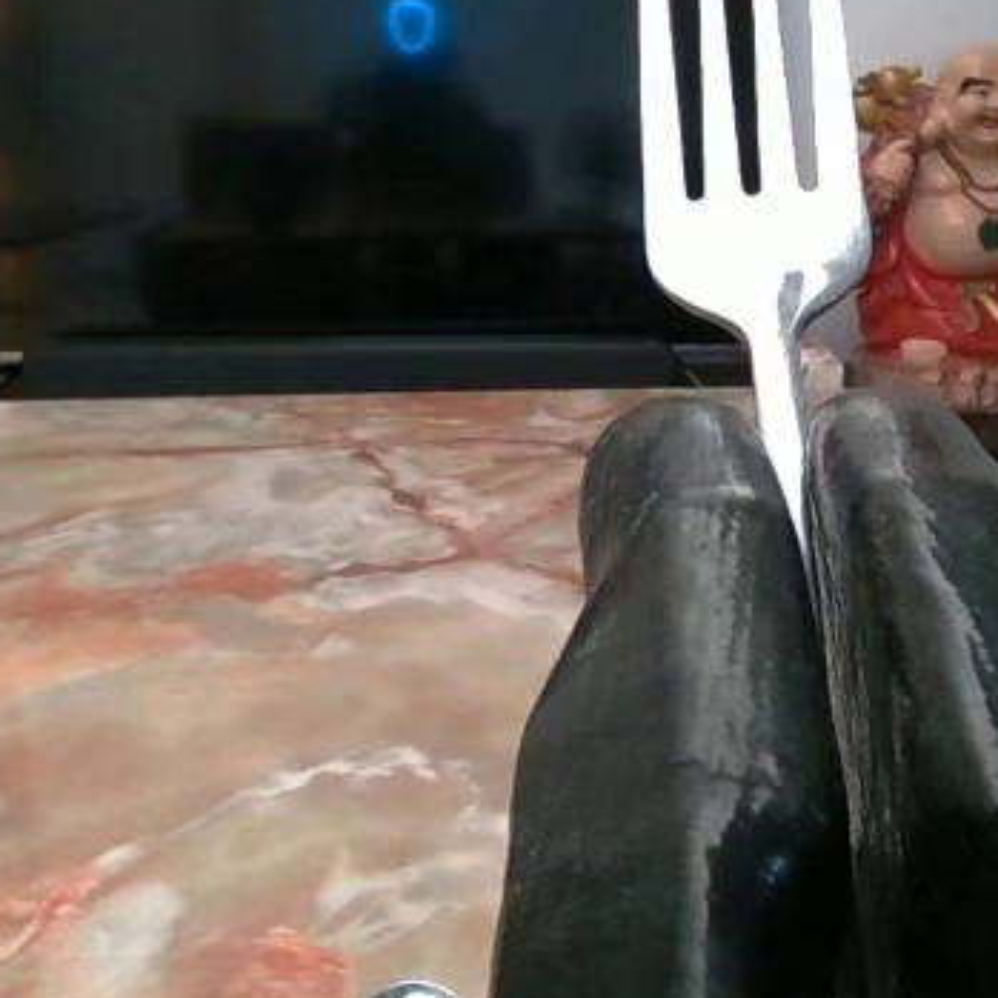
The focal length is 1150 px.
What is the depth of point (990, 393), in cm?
147.2
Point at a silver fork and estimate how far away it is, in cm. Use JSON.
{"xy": [762, 258], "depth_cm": 11.7}
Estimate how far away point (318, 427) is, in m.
0.854
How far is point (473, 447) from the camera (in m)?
0.801
